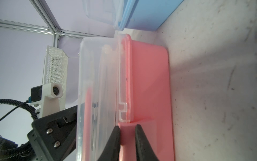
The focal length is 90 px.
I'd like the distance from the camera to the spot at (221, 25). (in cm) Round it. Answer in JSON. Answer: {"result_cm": 8}
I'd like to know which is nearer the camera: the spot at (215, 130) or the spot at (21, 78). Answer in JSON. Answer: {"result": "spot at (215, 130)"}
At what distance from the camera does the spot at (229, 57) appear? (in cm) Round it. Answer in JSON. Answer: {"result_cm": 8}
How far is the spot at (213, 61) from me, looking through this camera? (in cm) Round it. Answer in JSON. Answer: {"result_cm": 9}
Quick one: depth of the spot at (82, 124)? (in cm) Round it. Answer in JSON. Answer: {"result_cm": 11}
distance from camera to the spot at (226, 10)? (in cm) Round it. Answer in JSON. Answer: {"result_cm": 8}
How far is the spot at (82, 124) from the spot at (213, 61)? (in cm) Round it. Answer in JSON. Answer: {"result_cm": 15}
